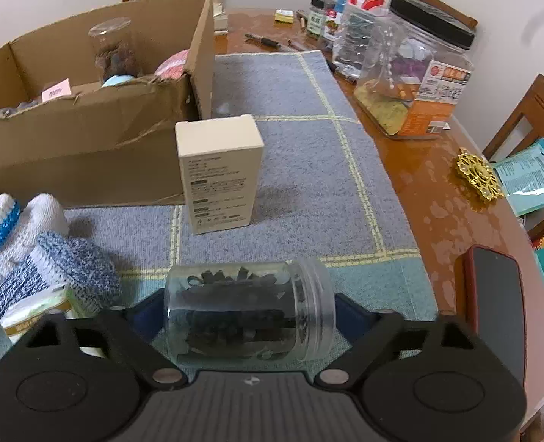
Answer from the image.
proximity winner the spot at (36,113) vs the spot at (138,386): the spot at (138,386)
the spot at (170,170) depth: 16.3 cm
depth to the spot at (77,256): 12.2 cm
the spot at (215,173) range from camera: 13.8 cm
